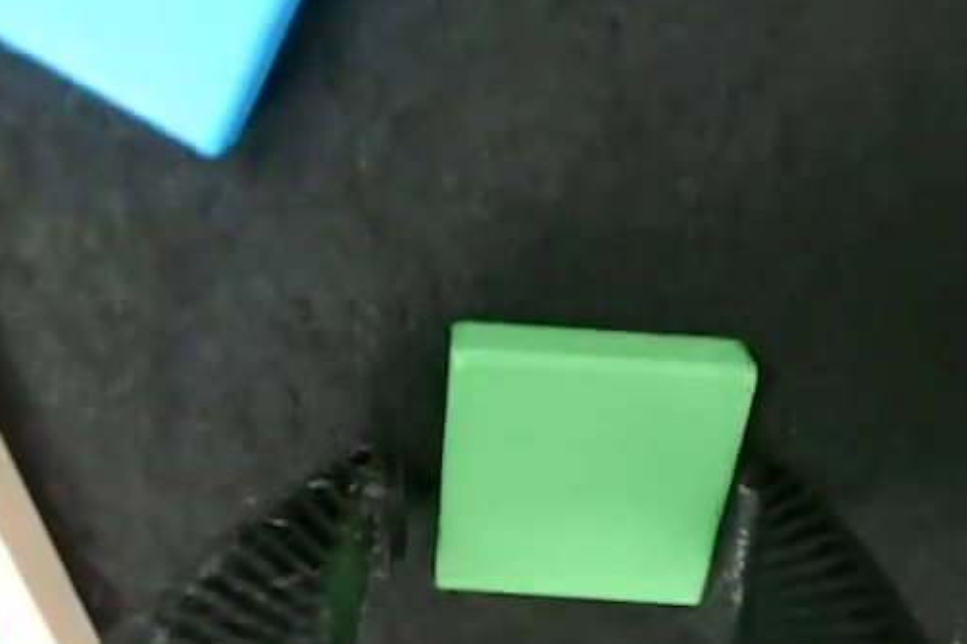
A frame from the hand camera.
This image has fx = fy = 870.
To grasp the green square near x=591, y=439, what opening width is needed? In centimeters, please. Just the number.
3.6

